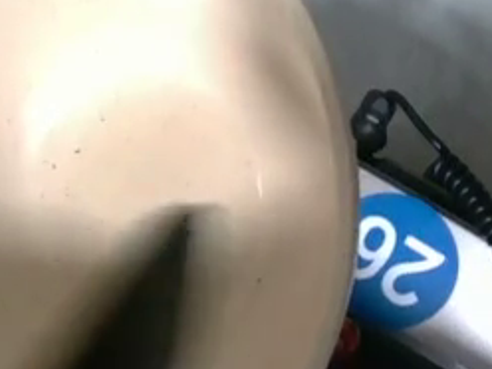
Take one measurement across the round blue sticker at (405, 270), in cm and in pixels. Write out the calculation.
Real size ≈ 9.8 cm
Endpoints: (399, 328), (414, 198)
Size in pixels = √((414 − 399)² + (328 − 198)²) = 131 px
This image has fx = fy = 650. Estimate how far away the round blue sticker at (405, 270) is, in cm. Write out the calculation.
Depth = focal length × real size ÷ size in pixels = 650 × 9.8 ÷ 131 = 48.6 cm
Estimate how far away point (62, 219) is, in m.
0.163
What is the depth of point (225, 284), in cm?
15.3
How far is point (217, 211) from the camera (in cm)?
15.5
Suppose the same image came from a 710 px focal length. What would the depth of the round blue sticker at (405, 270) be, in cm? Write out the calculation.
Depth = focal length × real size ÷ size in pixels = 710 × 9.8 ÷ 131 = 53.1 cm
